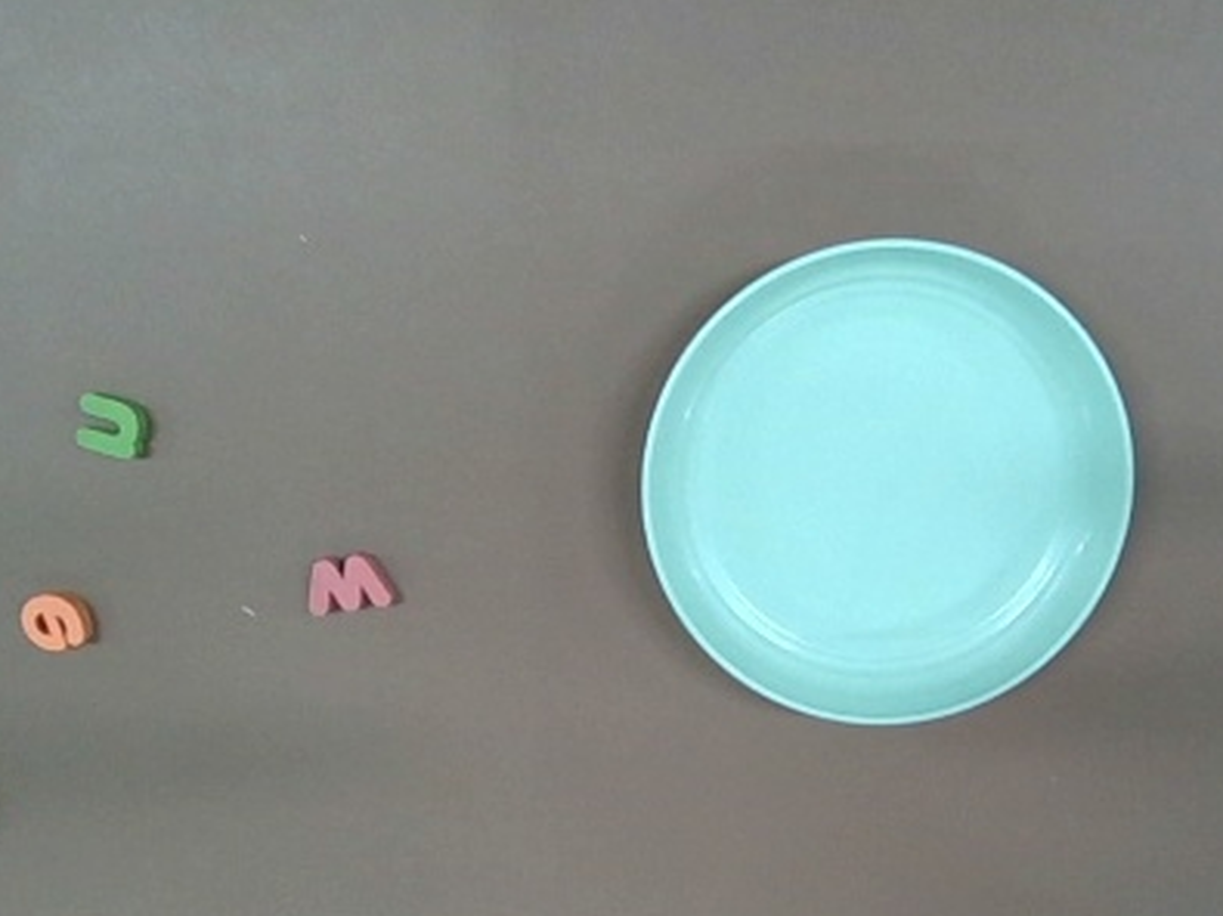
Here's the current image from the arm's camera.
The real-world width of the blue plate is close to 7.7 in.
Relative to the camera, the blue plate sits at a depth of 19.7 in.
